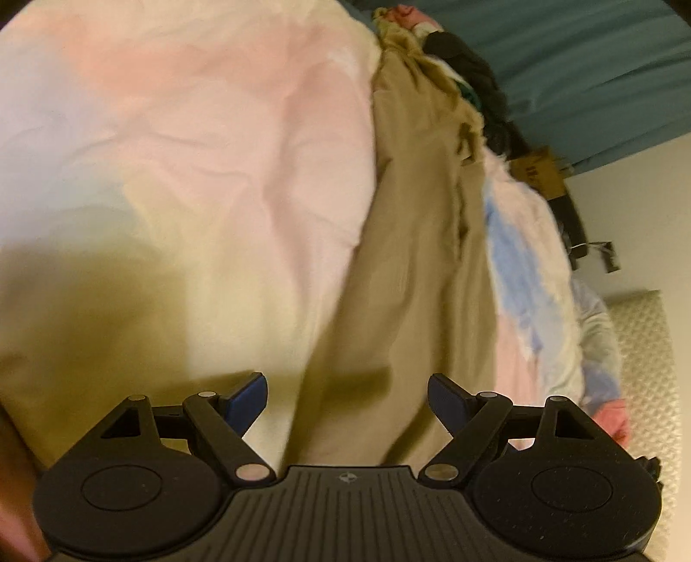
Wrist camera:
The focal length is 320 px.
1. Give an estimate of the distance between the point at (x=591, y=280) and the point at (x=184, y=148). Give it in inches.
77.1 in
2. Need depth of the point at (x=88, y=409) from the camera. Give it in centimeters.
9.5 cm
